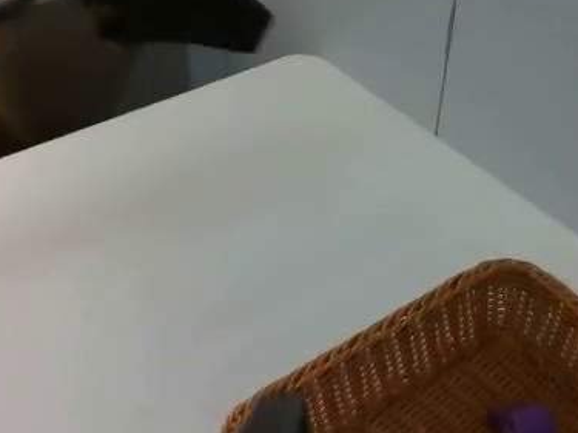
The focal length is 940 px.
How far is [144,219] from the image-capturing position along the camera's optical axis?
86.6 cm

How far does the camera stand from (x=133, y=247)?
0.836 metres

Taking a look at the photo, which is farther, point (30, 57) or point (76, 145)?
point (30, 57)

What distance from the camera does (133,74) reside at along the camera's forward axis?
4.717 ft

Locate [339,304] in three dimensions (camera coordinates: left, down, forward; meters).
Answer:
(-0.043, 0.074, 0.786)

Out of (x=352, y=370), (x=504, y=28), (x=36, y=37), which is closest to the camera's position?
(x=352, y=370)

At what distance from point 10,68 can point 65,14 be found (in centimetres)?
32.1

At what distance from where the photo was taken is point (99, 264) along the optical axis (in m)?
0.818

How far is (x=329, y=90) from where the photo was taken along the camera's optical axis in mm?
1044

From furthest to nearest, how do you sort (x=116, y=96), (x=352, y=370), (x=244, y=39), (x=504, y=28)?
(x=116, y=96) > (x=504, y=28) > (x=352, y=370) > (x=244, y=39)

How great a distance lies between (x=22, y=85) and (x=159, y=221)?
1051mm

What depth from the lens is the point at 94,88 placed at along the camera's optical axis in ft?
5.147

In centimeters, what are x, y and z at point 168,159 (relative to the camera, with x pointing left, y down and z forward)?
(11.8, -5.6, 93.6)

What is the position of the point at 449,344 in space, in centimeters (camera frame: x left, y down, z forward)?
(-12.5, 10.0, 72.8)

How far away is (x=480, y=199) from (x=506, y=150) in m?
0.055

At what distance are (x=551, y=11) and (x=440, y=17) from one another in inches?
5.60

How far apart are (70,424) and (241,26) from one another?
1.254 feet

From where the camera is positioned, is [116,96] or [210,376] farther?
[116,96]

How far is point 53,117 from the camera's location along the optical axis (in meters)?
1.751

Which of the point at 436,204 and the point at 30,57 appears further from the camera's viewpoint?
the point at 30,57

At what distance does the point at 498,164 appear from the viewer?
3.002ft

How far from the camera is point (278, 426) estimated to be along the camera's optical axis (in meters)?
0.103

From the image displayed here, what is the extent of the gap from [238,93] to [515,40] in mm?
326
